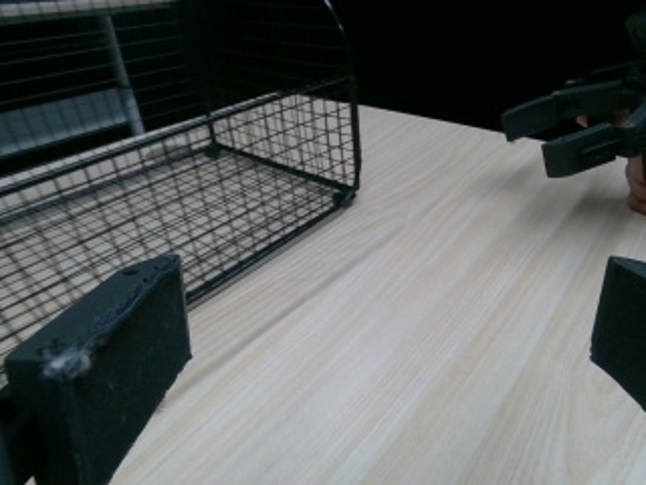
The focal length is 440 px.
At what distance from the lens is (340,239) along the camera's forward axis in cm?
32.3

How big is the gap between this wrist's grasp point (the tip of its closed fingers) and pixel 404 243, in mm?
204

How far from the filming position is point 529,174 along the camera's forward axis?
0.390m

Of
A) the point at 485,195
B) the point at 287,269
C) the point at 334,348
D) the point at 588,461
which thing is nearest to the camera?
the point at 588,461

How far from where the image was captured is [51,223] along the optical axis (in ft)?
1.207

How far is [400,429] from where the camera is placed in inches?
7.52

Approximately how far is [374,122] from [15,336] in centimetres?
41.6

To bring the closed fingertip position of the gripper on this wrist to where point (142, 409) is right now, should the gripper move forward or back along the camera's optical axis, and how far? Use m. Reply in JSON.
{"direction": "back", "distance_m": 0.039}

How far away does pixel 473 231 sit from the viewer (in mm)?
319

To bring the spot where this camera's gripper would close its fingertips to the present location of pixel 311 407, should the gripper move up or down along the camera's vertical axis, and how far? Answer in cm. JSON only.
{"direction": "down", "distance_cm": 6.9}

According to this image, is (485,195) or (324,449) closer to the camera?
(324,449)

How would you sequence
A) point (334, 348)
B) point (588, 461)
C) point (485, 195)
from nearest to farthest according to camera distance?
point (588, 461), point (334, 348), point (485, 195)

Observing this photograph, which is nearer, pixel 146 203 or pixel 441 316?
pixel 441 316

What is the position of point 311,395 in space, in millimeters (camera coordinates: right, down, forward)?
(-5, 73, 210)

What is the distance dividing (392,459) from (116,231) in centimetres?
27.4

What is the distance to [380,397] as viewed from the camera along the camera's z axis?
206 millimetres

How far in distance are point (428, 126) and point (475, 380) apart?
36.8cm

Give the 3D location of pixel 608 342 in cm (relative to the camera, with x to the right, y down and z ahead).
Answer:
(5.9, 2.0, 8.6)

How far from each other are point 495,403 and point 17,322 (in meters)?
0.271

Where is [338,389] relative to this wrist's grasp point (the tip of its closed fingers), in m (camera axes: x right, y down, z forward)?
(-0.009, 0.063, 0.099)

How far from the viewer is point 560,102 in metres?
0.320

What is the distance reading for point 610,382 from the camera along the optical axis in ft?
0.655

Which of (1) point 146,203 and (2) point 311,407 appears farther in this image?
(1) point 146,203

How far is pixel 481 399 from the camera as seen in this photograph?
0.657ft

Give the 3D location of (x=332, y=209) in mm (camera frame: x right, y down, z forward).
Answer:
(8, -26, 343)

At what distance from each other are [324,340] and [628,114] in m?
0.270

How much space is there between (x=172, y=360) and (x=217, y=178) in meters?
0.354
